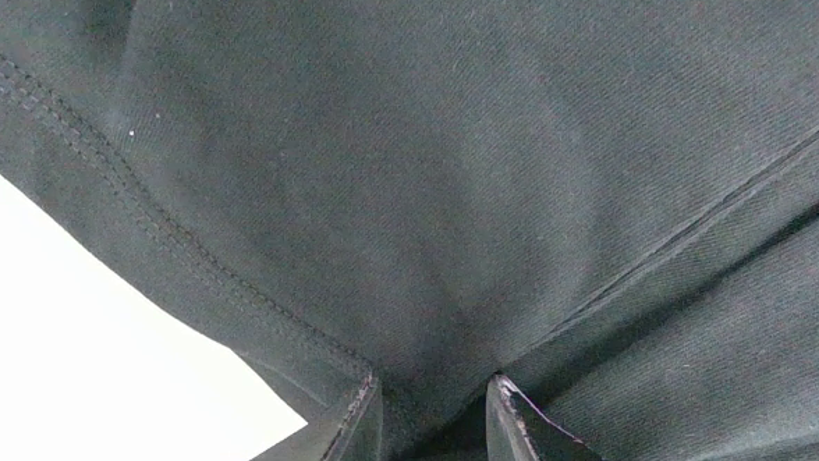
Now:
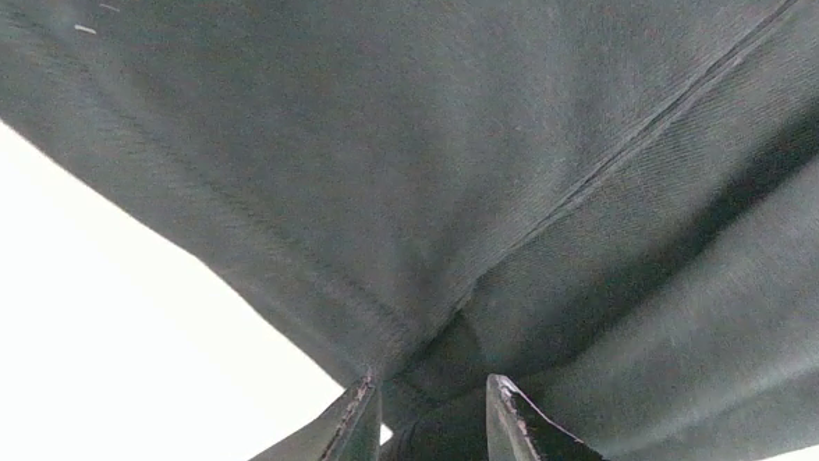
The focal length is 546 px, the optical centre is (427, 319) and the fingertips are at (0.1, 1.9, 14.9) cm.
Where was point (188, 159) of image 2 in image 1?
[216, 252]
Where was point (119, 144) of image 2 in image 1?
[150, 236]
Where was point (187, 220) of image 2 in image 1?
[211, 308]
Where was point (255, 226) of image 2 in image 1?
[279, 315]
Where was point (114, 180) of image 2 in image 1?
[142, 269]
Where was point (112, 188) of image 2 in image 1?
[140, 277]
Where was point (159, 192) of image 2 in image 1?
[184, 281]
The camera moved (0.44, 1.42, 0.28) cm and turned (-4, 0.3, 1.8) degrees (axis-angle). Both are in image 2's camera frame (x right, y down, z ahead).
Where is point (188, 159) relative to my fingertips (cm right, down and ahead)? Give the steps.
Same point in image 1: (216, 252)
Lens distortion: small
Corrected for the turn = (216, 252) rotated by (4, -0.3, -1.8) degrees = (208, 220)
Shift in y = 220 - 159 = 61 px
Pixels from centre = 220 - 319 = -99 px
Depth = (focal length × move down - pixels from centre × move ahead) / shift = (546 × 1.42 - (-99) × 0.28) / 61 = (775.32 - (-27.72)) / 61 = 803.04 / 61 = 13.2 cm
Right of the camera = (x - centre x) × depth / focal length = (188 - 427) × 13.2 / 546 = -5.8 cm
Down from the camera = (y - centre y) × depth / focal length = (159 - 319) × 13.2 / 546 = -3.9 cm
Offset = (right, down, depth) - fingertips = (-5.8, -3.9, 13.2) - (0.1, 1.9, 14.9) = (-5.9, -5.8, -1.7) cm
Between the fingers? no
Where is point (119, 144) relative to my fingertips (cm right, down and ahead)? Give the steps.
Same point in image 1: (150, 236)
Lens distortion: small
Corrected for the turn = (150, 236) rotated by (4, -0.3, -1.8) degrees = (140, 205)
Shift in y = 205 - 144 = 61 px
Pixels from centre = 205 - 319 = -114 px
Depth = (focal length × move down - pixels from centre × move ahead) / shift = (546 × 1.42 - (-114) × 0.28) / 61 = (775.32 - (-31.92)) / 61 = 807.24 / 61 = 13.2 cm
Right of the camera ≈ -7.6 cm
Down from the camera ≈ -4.3 cm
Offset = (right, down, depth) - fingertips = (-7.6, -4.3, 13.2) - (0.1, 1.9, 14.9) = (-7.7, -6.2, -1.7) cm
Between the fingers? no
